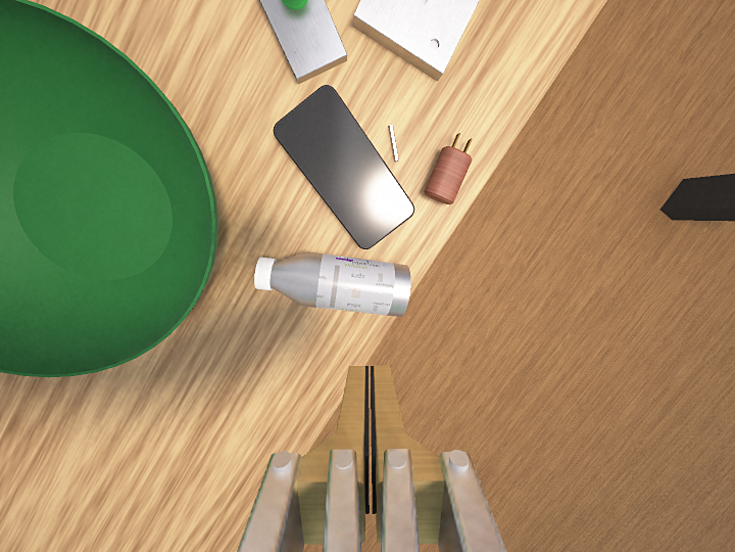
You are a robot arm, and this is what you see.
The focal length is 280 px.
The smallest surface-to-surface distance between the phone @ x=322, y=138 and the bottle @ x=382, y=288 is 0.013 m.
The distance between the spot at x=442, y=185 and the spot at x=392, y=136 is 0.067 m.
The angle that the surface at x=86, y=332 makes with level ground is 44 deg.
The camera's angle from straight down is 13 deg.
